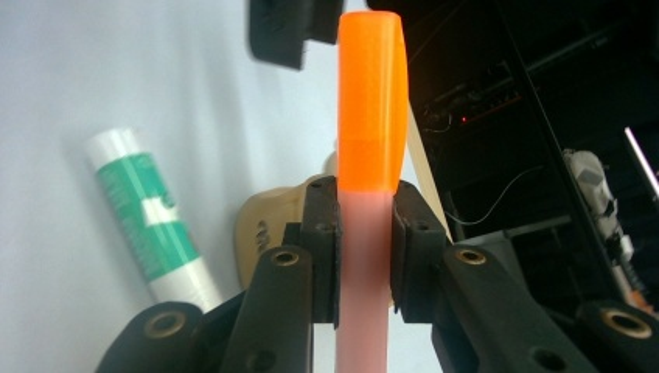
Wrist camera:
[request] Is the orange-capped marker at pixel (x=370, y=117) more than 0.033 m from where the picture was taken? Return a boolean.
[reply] true
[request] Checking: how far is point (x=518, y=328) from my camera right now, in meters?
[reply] It's about 0.05 m away.
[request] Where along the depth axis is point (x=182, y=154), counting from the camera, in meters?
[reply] 0.20 m from the camera.
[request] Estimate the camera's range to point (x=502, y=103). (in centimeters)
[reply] 169 cm, roughly.
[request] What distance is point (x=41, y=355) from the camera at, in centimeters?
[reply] Close to 13 cm.
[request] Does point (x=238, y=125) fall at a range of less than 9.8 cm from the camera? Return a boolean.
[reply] false
